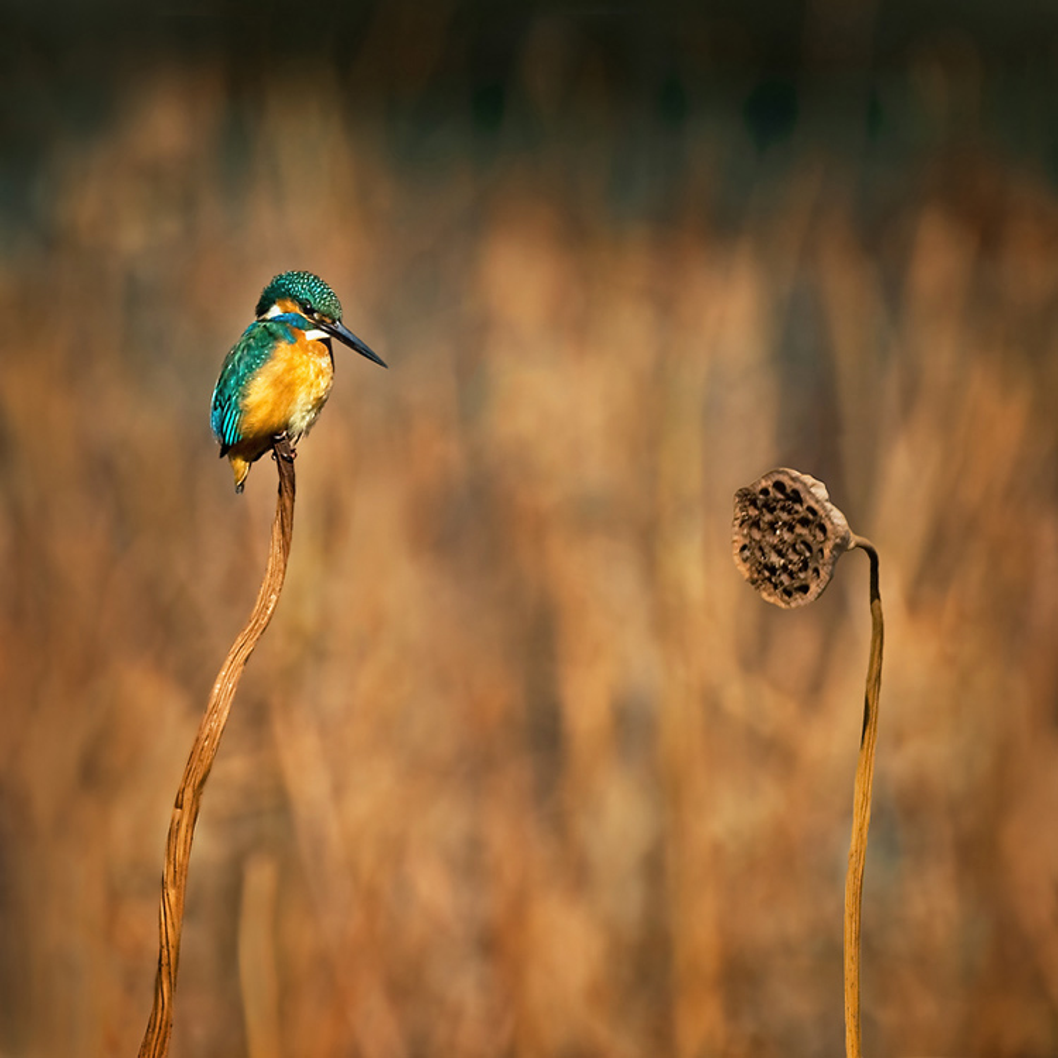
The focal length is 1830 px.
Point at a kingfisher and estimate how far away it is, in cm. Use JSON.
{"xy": [278, 368], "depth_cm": 94.1}
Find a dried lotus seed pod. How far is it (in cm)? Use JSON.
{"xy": [787, 536], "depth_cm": 85.8}
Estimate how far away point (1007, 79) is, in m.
1.241
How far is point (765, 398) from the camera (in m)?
1.263
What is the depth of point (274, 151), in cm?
124.4
